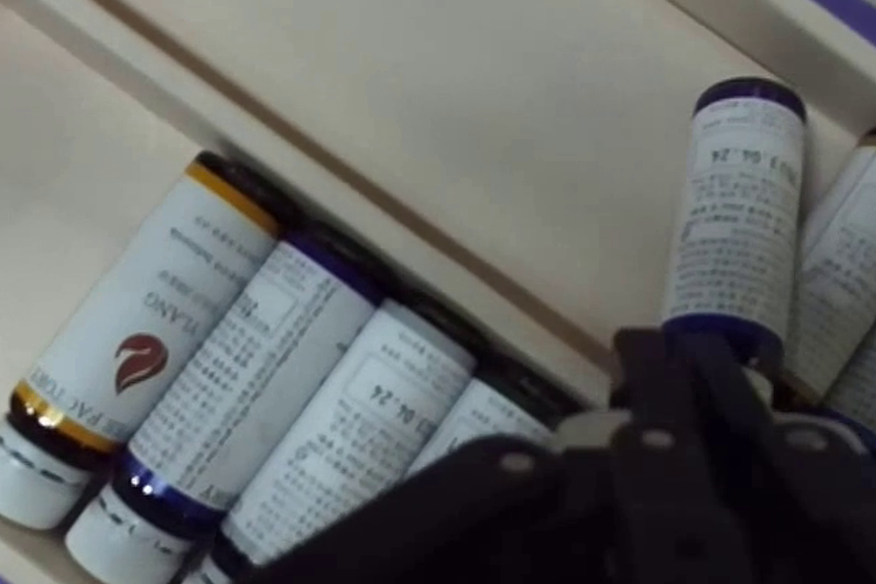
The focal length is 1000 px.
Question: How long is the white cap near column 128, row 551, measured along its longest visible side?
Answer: 21 mm.

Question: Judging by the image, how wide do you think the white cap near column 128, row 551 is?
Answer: 14 mm.

